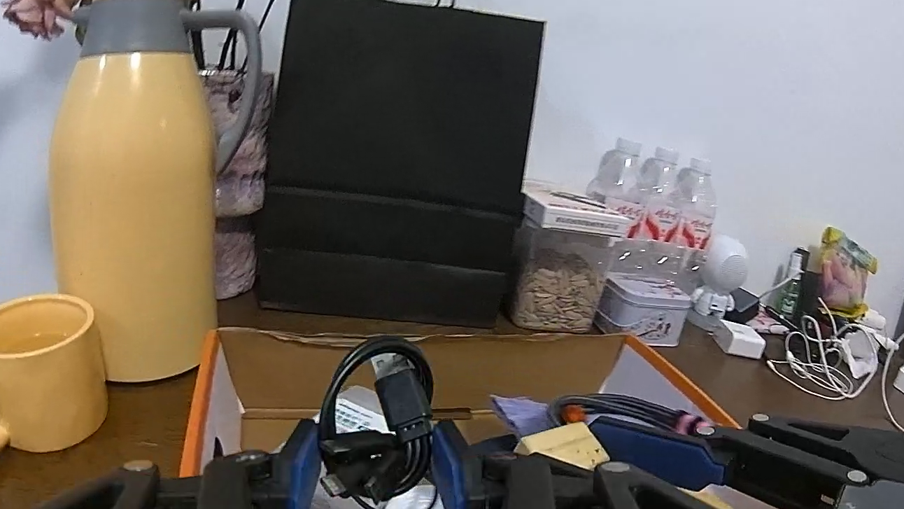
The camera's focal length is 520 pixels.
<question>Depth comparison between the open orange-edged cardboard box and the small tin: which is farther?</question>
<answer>the small tin</answer>
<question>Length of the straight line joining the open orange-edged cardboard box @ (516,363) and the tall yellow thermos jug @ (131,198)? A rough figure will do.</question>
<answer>30 centimeters</answer>
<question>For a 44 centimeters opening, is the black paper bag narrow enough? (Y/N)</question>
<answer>Y</answer>
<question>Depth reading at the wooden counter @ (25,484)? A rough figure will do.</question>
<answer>26 centimeters</answer>
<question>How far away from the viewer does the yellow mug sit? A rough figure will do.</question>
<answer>26 centimeters</answer>
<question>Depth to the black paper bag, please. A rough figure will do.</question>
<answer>49 centimeters</answer>
